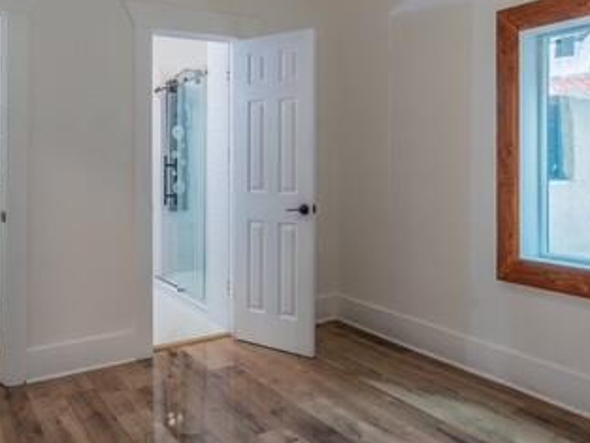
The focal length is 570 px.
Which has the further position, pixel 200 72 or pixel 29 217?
pixel 200 72

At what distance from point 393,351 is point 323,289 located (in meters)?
0.88

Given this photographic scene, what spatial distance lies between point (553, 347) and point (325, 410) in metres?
1.22

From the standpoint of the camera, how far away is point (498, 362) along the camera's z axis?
3.22m

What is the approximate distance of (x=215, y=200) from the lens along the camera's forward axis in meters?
4.57

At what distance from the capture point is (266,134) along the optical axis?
12.5ft

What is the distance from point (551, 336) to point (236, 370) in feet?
5.78

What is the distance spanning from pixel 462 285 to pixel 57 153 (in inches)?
98.6

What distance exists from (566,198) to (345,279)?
1.84 metres

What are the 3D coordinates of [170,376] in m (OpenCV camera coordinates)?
(-0.72, 0.89, 3.34)

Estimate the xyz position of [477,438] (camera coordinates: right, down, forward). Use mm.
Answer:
(821, 970, 2586)

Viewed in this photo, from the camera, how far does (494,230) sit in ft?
10.5

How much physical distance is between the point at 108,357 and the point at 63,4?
2.10 meters

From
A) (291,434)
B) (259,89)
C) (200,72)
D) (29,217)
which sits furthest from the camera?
(200,72)

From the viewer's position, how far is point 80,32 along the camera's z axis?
3.32 metres

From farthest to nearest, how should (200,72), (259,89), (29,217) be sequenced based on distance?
(200,72) → (259,89) → (29,217)

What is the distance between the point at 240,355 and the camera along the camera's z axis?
370 centimetres

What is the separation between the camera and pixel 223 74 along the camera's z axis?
14.0 ft

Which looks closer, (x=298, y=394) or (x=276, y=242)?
(x=298, y=394)

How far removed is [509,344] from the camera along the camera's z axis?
3.17m

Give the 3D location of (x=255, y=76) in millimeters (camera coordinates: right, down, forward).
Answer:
(-265, -980, 3825)

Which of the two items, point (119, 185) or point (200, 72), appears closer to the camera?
point (119, 185)

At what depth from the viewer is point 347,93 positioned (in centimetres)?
434
